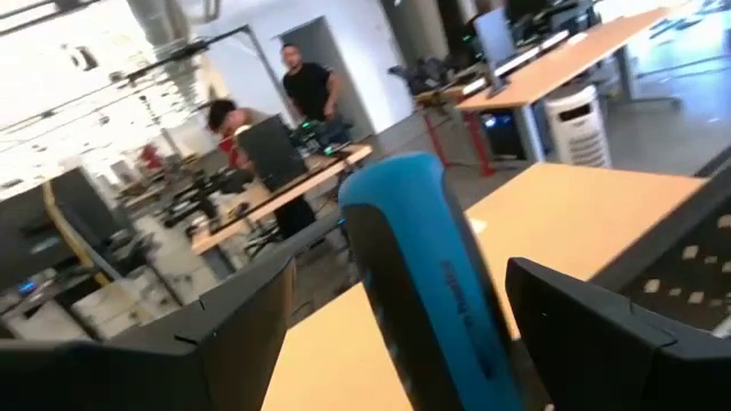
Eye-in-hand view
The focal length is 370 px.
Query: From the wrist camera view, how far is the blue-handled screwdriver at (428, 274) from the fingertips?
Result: 2.6 centimeters, roughly.
